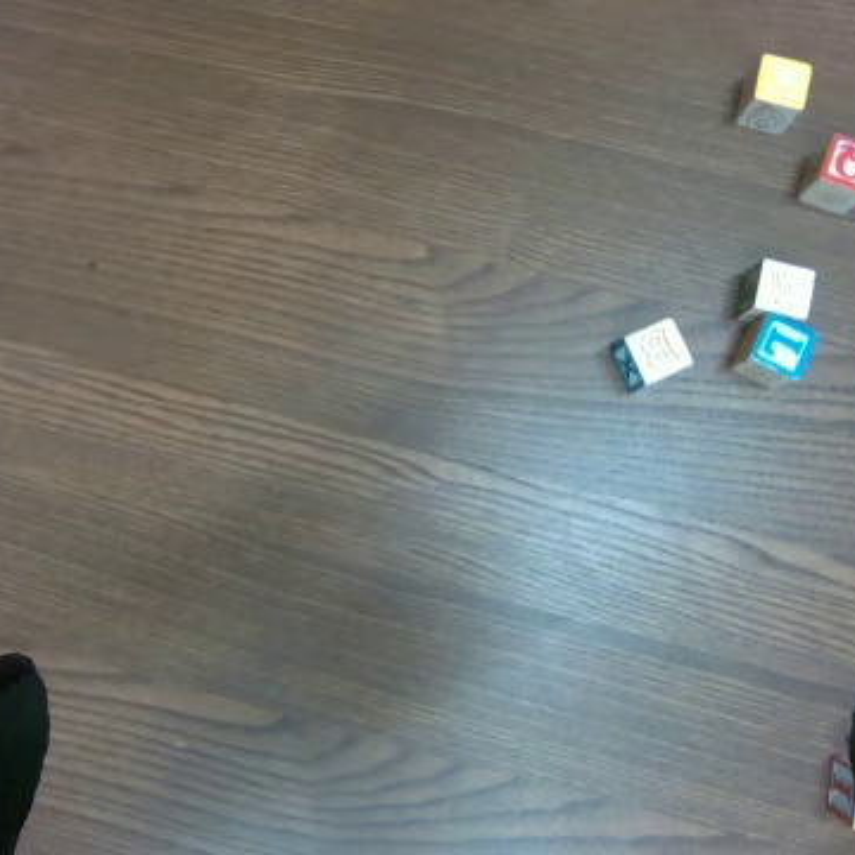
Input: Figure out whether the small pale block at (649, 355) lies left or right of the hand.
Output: right
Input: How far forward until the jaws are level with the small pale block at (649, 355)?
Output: 33.2cm
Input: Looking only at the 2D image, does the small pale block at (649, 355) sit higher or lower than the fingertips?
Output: higher
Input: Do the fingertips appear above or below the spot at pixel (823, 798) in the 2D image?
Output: above
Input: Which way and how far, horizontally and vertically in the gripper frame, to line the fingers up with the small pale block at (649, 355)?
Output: 11.7cm to the right, 7.9cm down
